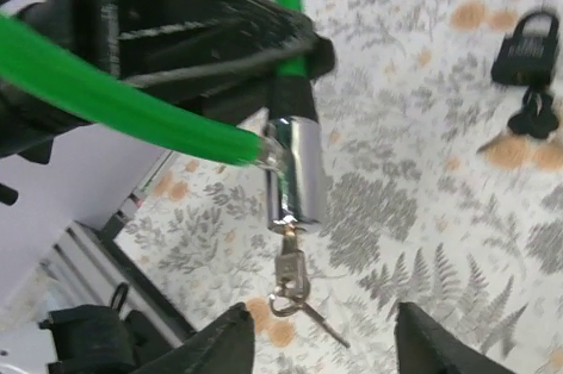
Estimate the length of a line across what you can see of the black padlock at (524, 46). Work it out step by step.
Actual size: about 5.1 cm
Edges: (503, 45), (557, 50)
Size in pixels = sqrt((557 - 503)^2 + (50 - 45)^2) = 54 px
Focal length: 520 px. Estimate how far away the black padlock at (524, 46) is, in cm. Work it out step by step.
Depth = focal length * actual size / size in pixels = 520 * 5.1 / 54 = 49.1 cm
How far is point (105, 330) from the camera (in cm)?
46.8
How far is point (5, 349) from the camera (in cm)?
41.7
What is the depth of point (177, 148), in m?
0.151
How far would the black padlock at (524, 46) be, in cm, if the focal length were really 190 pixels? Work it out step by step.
Depth = focal length * actual size / size in pixels = 190 * 5.1 / 54 = 17.9 cm
